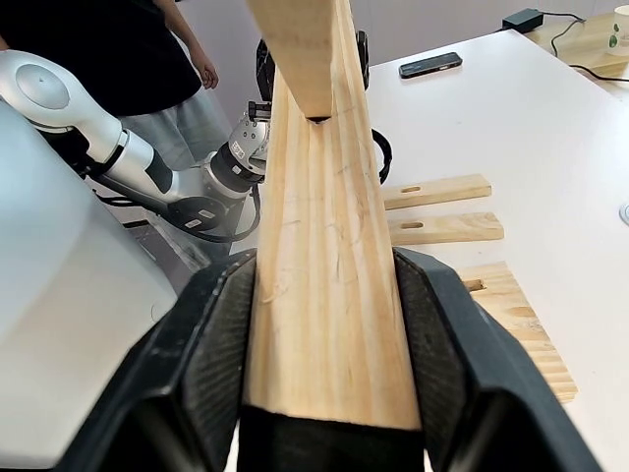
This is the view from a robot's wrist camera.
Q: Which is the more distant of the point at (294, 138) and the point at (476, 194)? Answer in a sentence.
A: The point at (476, 194) is further away.
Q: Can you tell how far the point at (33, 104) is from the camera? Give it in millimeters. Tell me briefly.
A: Looks like 260 millimetres.
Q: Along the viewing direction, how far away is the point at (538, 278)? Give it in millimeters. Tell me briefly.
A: Around 341 millimetres.
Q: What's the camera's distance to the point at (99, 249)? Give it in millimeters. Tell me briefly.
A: Somewhere near 255 millimetres.
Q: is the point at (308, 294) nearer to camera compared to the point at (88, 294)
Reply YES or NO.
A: YES.
